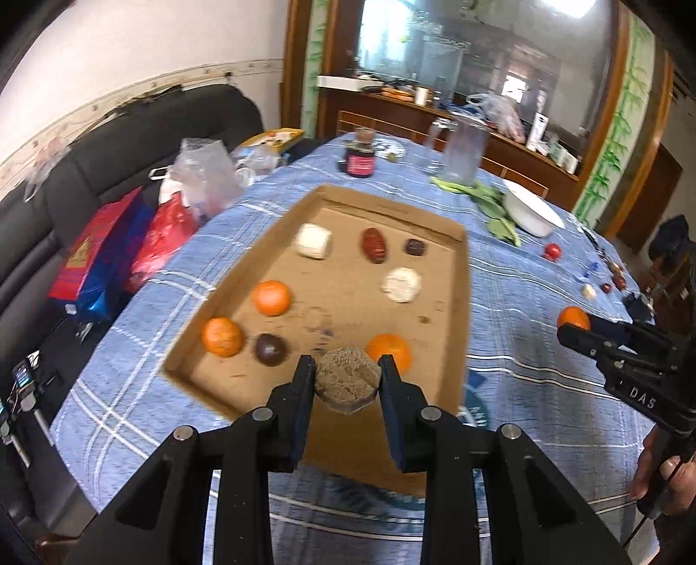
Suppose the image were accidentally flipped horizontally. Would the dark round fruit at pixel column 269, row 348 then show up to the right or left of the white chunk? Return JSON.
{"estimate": "right"}
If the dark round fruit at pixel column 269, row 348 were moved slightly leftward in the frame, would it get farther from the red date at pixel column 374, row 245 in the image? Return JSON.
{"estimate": "yes"}
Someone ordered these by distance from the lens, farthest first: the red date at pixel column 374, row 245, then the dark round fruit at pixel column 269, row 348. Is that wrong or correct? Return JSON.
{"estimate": "correct"}
